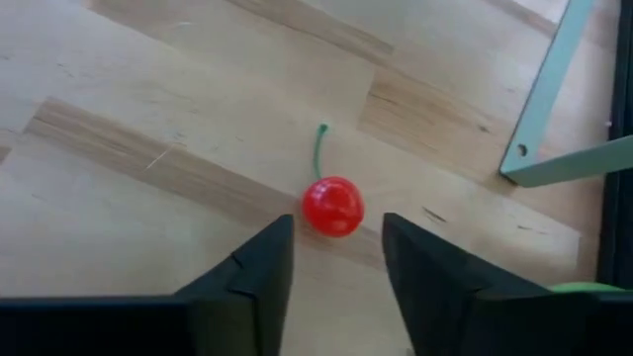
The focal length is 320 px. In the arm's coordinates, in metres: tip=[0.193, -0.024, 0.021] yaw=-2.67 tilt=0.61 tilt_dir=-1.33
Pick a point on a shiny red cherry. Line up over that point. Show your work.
Shiny red cherry: at (332, 206)
Going straight down, the gripper lands at: (332, 235)
Error right in the picture ≈ 0.001 m
Error up in the picture ≈ 0.012 m
Picture right, in the arm's axes = (cos(yaw), sin(yaw)) = (cos(-2.67), sin(-2.67)) = (-0.891, -0.454)
Picture up, in the arm's axes = (-sin(yaw), cos(yaw)) = (0.454, -0.891)
Move = error right · picture right + error up · picture up = 0.001 · (-0.891, -0.454) + 0.012 · (0.454, -0.891) = (0.005, -0.011) m
Target = tip + move = (0.193, -0.024) + (0.005, -0.011) = (0.198, -0.035) m
Length of the move = √(0.005² + (-0.011)²) = 0.012 m
Lined up to begin with (within 0.02 m)? 0.012 < 0.02, so yes
